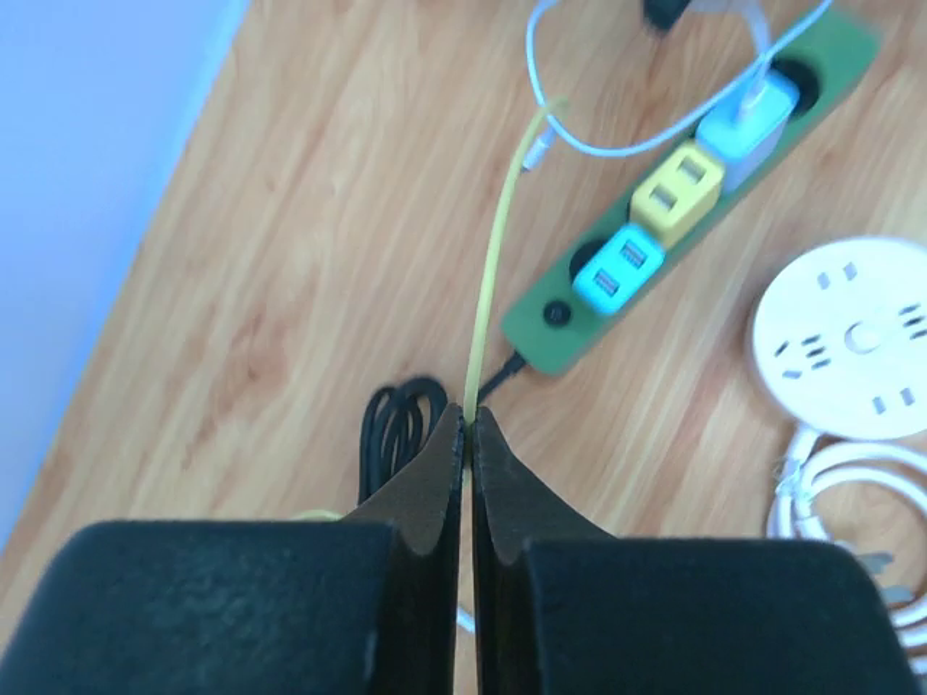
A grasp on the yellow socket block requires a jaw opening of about 0.043m.
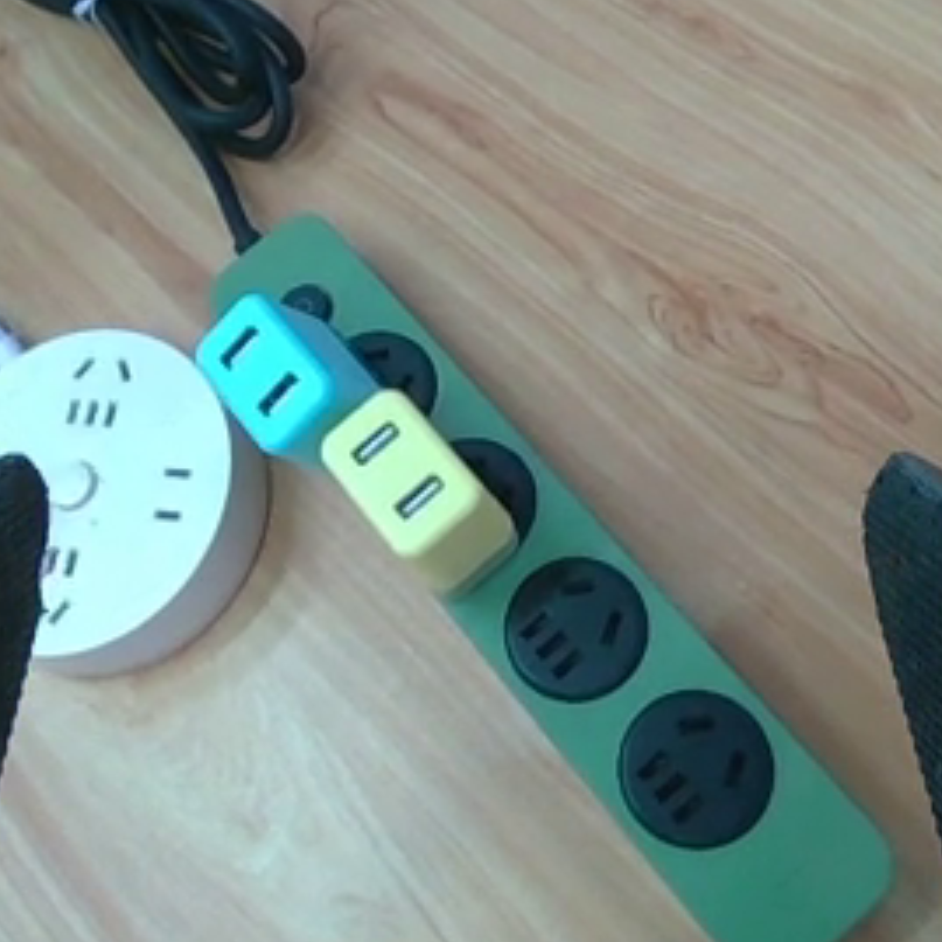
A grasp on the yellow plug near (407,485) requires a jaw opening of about 0.024m.
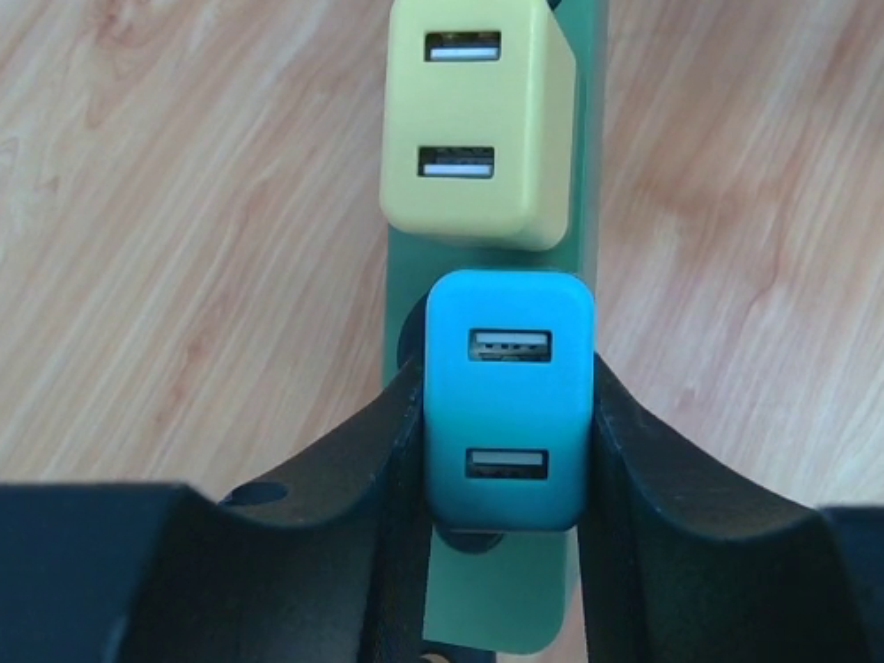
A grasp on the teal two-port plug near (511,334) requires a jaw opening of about 0.026m.
